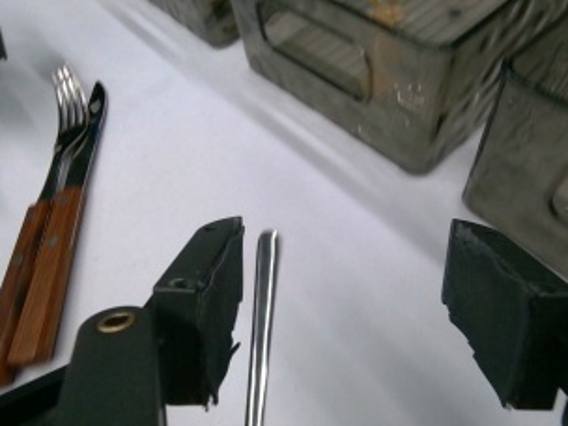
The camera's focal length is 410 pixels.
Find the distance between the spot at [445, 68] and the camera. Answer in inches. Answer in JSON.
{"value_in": 5.9}
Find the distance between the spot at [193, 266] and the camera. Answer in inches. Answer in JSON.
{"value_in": 3.1}
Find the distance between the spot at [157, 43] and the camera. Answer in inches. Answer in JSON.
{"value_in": 12.6}
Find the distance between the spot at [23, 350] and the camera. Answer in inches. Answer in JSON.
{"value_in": 7.0}
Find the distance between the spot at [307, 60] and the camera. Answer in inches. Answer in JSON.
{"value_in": 10.8}
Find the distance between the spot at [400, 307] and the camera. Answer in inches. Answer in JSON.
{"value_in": 6.7}
